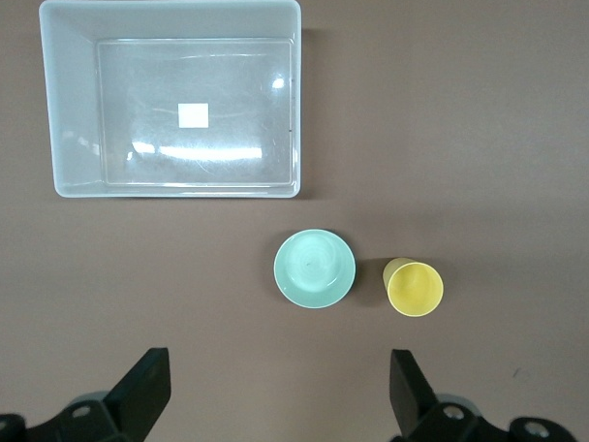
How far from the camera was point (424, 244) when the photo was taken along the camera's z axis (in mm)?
585

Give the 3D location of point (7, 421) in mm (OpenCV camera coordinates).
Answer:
(-77, 53, 100)

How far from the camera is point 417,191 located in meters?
0.576

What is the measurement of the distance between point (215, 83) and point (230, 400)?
511mm

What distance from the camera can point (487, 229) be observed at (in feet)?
1.897

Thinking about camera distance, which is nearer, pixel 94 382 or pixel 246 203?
pixel 246 203

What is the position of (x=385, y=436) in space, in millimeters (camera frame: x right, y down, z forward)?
(154, 366, 622)

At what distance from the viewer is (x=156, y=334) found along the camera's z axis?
61.5cm

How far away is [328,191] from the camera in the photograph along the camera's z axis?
22.86 inches

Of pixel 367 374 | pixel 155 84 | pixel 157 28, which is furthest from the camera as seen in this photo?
pixel 367 374

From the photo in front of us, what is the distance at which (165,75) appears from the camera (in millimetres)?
571

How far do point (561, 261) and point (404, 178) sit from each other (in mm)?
285

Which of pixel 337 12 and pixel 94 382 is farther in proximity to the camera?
pixel 94 382

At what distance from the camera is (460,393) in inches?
23.97

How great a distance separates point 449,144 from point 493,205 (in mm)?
118

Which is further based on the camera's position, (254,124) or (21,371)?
(21,371)

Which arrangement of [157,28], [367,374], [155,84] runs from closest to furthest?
[157,28] → [155,84] → [367,374]

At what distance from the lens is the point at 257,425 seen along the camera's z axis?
627 mm

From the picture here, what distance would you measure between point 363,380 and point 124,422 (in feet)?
1.847

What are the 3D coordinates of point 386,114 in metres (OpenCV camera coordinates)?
(0.138, -0.160, 0.565)

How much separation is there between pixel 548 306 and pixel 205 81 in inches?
25.37

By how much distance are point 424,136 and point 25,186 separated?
624mm

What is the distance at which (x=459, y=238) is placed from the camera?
581 millimetres
